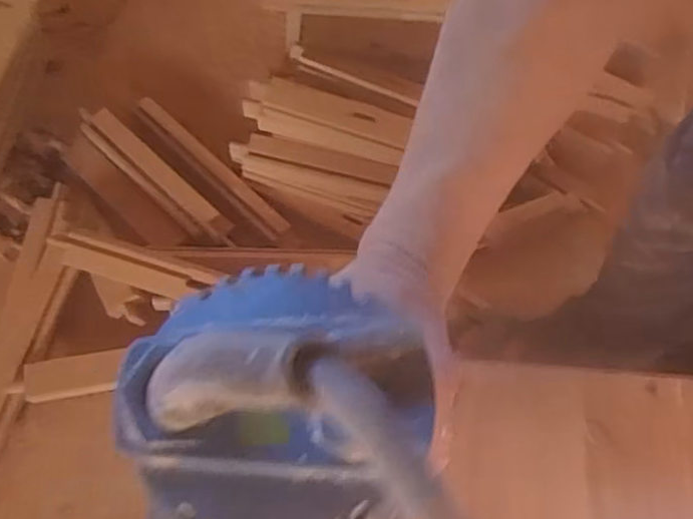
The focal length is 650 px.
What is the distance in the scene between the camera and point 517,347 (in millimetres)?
874

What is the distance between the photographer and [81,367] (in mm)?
930

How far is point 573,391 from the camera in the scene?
0.353m

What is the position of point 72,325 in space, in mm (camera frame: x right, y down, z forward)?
(-401, 96, 978)

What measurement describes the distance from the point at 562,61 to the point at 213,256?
0.742 metres

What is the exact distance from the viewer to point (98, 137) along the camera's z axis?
41.13 inches

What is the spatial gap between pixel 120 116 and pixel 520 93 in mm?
877

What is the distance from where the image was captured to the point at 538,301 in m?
1.051

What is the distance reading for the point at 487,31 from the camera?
0.302 m

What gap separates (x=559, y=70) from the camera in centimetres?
30.7

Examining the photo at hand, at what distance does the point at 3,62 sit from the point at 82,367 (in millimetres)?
420

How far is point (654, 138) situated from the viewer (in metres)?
0.960

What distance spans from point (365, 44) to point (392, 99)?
0.308 metres

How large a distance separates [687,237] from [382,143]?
0.446m

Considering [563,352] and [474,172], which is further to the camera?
[563,352]

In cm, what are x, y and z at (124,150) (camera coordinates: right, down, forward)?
(-34.1, -16.8, 102.4)

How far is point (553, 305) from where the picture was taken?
1.048 m

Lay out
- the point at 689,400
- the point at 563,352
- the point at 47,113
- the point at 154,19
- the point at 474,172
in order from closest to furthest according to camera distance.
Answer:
the point at 474,172
the point at 689,400
the point at 563,352
the point at 47,113
the point at 154,19

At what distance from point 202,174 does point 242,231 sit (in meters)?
0.115

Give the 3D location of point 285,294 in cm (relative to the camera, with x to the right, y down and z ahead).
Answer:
(-1.5, 0.9, 16.5)

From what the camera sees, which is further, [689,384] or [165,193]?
[165,193]

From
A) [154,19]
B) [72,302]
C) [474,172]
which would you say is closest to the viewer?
[474,172]
